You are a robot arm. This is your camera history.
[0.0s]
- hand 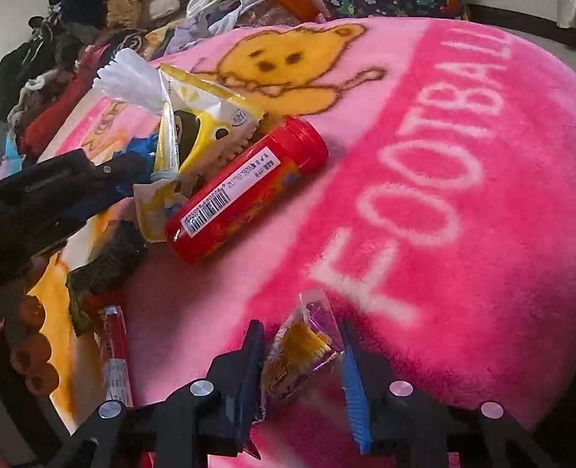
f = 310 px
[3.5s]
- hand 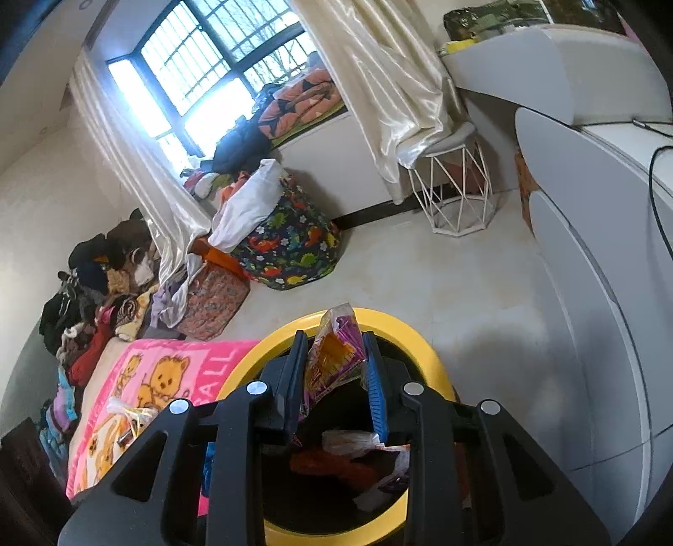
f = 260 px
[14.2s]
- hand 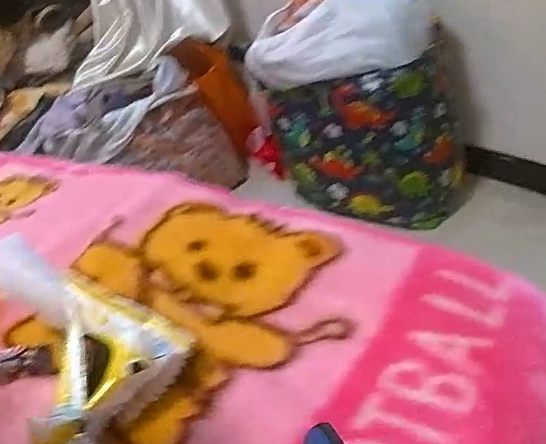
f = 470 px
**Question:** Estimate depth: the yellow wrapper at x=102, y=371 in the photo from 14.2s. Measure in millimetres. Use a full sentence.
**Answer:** The distance from the camera to the yellow wrapper at x=102, y=371 in the photo from 14.2s comes out to 217 millimeters.

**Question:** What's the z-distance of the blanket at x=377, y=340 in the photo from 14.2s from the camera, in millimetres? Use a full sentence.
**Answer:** The blanket at x=377, y=340 in the photo from 14.2s appears at a camera distance of 263 millimeters.

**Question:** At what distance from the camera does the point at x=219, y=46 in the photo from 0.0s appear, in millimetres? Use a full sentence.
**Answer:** The image puts the point at x=219, y=46 in the photo from 0.0s at a depth of 308 millimeters.

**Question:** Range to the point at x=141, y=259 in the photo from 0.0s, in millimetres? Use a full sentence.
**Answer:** The estimated depth of the point at x=141, y=259 in the photo from 0.0s from the camera is 183 millimeters.

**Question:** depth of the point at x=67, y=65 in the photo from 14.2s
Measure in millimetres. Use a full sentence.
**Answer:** The point at x=67, y=65 in the photo from 14.2s sits 1515 millimeters from the camera.

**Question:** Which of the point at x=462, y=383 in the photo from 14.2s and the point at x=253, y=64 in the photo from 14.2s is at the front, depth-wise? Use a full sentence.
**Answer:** Checking the point at x=462, y=383 in the photo from 14.2s against the point at x=253, y=64 in the photo from 14.2s, the one with less depth is the point at x=462, y=383 in the photo from 14.2s.

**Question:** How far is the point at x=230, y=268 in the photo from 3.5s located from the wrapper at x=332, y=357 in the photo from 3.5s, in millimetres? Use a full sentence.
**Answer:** The point at x=230, y=268 in the photo from 3.5s and the wrapper at x=332, y=357 in the photo from 3.5s are 1715 millimeters apart.

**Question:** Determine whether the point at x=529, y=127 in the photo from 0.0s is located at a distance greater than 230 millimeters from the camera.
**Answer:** No.

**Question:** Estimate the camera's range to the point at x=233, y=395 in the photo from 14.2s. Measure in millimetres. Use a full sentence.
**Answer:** From the lens, the point at x=233, y=395 in the photo from 14.2s is about 238 millimeters away.

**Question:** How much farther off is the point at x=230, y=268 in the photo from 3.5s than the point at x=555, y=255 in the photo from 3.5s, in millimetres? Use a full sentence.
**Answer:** The depth gap between the point at x=555, y=255 in the photo from 3.5s and the farther point at x=230, y=268 in the photo from 3.5s is 1266 millimeters.

